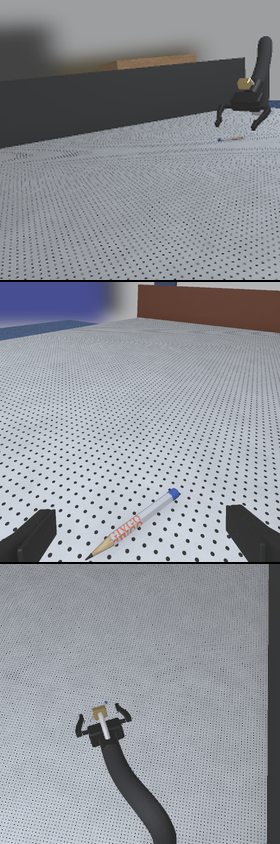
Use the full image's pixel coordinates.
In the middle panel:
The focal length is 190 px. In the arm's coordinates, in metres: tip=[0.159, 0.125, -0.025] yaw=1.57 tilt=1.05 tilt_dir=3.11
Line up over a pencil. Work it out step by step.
Pencil: at (135, 522)
Where the gripper would land if it went straight down: (138, 547)
Offset right in the image ~ -0.002 m
Offset up in the image ~ 0.014 m
Image right, in the arm's axes = (cos(yaw), sin(yaw)) = (cos(1.57), sin(1.57)) = (0.001, 1.000)
Image up, in the arm's axes = (-sin(yaw), cos(yaw)) = (-1.000, 0.001)
Move = offset right * image right + offset up * image up = -0.002 * (0.001, 1.000) + 0.014 * (-1.000, 0.001) = (-0.014, -0.002) m
Target = tip + move = (0.159, 0.125) + (-0.014, -0.002) = (0.145, 0.123) m
Length of the move = sqrt((-0.014)**2 + (-0.002)**2) = 0.014 m
Lined up before the move (within 0.02 m)? 0.014 < 0.02, so yes
